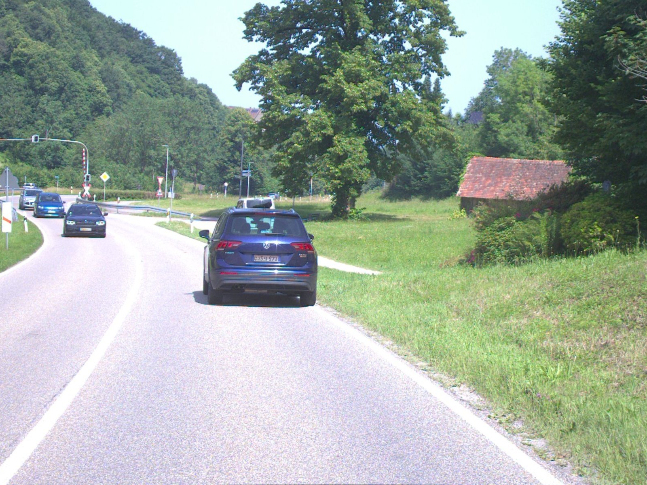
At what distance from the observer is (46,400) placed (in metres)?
11.3

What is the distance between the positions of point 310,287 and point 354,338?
4744 millimetres

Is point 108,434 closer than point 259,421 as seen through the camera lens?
Yes

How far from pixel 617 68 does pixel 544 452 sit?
75.7 feet

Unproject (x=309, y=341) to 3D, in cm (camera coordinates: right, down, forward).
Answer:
(-17, 120, 1694)

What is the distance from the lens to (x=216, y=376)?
13.0 m

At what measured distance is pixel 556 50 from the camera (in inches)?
1183

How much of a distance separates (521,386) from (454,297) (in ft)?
25.7

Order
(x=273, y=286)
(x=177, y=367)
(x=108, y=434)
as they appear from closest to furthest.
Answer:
(x=108, y=434)
(x=177, y=367)
(x=273, y=286)

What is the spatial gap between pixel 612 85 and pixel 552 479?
2292 cm

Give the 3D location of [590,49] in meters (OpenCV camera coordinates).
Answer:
(5.82, -4.18, 30.18)

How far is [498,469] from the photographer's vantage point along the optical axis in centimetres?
843

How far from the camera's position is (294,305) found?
77.2ft

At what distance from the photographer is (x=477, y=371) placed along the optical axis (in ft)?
43.0

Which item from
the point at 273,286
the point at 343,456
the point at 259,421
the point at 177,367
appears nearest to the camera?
the point at 343,456

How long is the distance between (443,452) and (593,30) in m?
21.9

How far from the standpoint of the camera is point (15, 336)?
1706cm

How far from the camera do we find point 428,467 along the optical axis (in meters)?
8.59

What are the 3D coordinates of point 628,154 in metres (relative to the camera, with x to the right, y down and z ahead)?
(6.76, -1.93, 30.71)

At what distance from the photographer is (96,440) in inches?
368

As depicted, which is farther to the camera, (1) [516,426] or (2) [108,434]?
(1) [516,426]

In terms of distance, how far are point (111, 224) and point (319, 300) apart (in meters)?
41.9

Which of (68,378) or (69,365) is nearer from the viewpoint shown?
(68,378)
